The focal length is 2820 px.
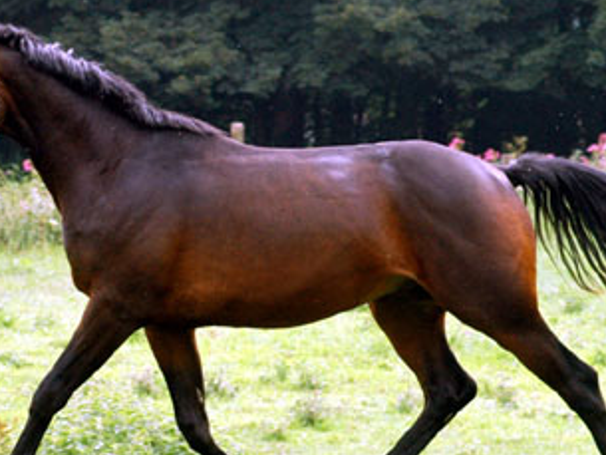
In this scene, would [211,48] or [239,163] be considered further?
[211,48]

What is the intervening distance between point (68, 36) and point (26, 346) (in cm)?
4416

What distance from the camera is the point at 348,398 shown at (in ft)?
75.3

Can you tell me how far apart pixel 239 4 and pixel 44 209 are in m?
33.4

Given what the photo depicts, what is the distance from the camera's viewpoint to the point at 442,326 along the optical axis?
14.0 meters

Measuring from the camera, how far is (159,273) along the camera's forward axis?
500 inches

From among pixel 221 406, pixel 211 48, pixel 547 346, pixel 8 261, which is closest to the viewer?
pixel 547 346

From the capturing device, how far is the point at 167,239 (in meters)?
12.7

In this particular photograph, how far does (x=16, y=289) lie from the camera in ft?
105

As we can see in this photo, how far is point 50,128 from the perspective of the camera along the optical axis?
13.3 meters

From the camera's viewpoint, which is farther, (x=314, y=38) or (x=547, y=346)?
(x=314, y=38)

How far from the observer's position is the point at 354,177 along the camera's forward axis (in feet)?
42.5

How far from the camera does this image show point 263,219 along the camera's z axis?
12.8 meters

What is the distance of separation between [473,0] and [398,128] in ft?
28.1

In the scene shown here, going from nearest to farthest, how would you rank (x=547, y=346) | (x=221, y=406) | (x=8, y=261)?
(x=547, y=346) → (x=221, y=406) → (x=8, y=261)

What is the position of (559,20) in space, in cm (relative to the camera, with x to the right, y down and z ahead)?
(709, -571, 7791)

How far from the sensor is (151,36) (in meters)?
67.9

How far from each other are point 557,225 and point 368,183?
4.54ft

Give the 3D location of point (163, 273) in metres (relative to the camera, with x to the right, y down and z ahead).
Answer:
(-0.63, 0.21, 12.71)

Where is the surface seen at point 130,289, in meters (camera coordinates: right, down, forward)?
(-0.78, 0.28, 12.68)

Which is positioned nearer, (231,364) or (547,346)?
(547,346)

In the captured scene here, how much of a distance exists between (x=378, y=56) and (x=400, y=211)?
58.2 metres

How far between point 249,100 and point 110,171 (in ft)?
205
